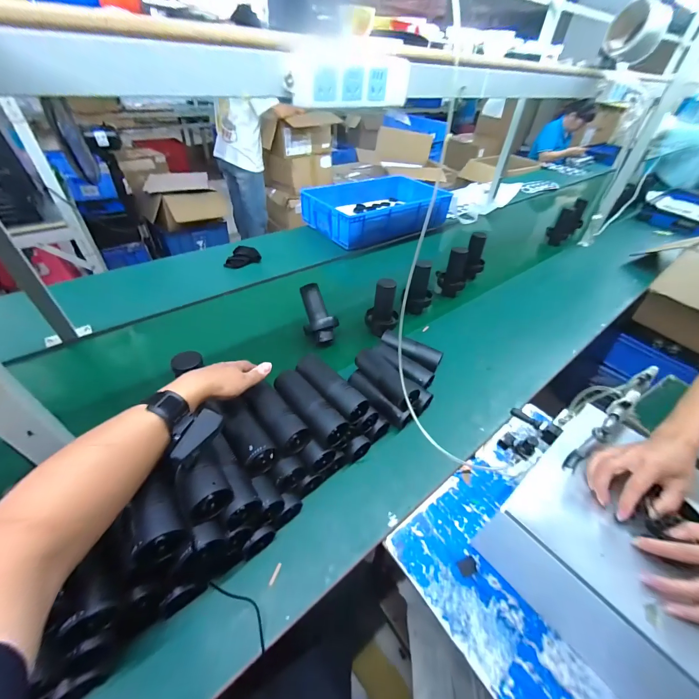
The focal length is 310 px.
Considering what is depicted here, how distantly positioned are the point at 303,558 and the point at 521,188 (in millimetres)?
2568

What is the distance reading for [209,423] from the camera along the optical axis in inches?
15.83

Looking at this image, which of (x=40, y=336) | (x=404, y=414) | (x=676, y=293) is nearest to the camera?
(x=404, y=414)

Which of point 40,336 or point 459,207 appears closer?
point 40,336

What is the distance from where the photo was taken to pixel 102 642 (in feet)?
1.200

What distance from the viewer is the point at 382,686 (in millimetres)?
913

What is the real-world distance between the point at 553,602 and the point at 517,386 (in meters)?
0.438

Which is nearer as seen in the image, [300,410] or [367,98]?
[367,98]

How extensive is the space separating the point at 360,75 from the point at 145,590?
692mm

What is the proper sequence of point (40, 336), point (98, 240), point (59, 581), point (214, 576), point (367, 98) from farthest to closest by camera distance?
point (98, 240)
point (40, 336)
point (214, 576)
point (367, 98)
point (59, 581)

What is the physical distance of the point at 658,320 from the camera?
1.304 m

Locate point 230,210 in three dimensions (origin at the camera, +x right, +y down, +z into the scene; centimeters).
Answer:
(-94.8, -111.2, 250.6)

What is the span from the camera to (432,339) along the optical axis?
94.2 centimetres

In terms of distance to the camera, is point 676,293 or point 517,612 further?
point 676,293

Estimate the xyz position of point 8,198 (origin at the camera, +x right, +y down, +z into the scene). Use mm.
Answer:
(-1316, -583, 1213)

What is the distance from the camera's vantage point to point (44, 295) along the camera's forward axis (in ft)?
2.496

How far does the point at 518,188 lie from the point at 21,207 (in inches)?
106.75

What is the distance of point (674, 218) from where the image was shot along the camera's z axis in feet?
5.733

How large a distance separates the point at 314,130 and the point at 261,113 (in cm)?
35.8

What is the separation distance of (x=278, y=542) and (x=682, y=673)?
510 mm

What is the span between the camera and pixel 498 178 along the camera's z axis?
5.583 ft

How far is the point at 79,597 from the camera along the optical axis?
339 mm

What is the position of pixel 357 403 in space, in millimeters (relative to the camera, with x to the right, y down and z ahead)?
(14, 96, 559)
